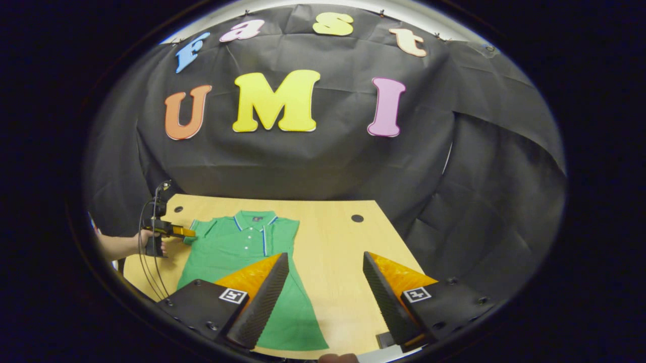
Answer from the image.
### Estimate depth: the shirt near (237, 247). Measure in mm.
444

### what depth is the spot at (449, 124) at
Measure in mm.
583

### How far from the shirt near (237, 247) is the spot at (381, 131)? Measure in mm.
745

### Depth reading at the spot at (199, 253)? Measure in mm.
370

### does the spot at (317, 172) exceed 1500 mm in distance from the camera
No.

